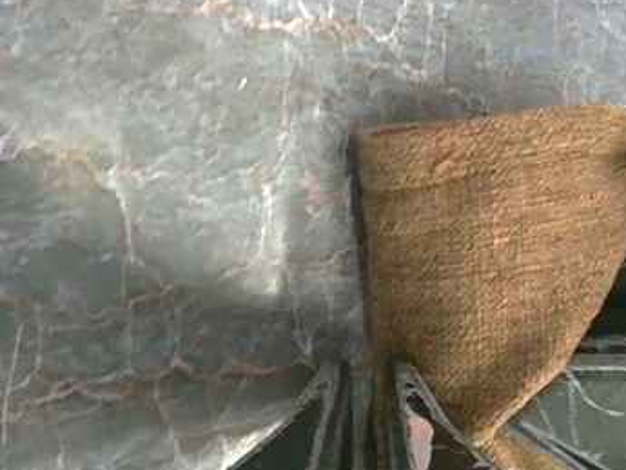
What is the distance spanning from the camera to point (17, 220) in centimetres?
11.2

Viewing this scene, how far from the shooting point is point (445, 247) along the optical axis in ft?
0.430

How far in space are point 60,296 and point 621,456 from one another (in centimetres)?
9.7

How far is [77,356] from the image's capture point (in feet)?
0.397

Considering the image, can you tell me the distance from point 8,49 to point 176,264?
3.9 centimetres

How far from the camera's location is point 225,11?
4.79 inches

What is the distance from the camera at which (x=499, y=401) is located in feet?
0.426

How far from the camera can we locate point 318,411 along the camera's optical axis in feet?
0.374

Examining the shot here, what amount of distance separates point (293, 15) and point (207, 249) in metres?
0.040

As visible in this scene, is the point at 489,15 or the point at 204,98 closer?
the point at 204,98

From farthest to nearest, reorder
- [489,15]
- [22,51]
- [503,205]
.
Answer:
1. [489,15]
2. [503,205]
3. [22,51]

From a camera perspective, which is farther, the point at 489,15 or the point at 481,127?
the point at 489,15

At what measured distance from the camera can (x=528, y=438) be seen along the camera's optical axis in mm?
137

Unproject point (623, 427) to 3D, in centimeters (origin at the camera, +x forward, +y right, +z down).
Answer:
(12.8, 5.3, 3.3)

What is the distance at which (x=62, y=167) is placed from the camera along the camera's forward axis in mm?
114

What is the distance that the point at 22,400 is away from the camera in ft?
0.387

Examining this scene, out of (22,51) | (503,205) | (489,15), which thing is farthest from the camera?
(489,15)

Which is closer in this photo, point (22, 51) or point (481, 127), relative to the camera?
point (22, 51)

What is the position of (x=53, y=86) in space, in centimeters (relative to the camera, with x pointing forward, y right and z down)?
(11.1, -3.5, -2.0)

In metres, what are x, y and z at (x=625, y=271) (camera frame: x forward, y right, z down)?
(0.145, 0.059, 0.007)

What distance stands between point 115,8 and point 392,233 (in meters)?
0.057

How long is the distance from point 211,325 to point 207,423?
1.8 centimetres

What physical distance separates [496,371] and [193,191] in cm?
5.8
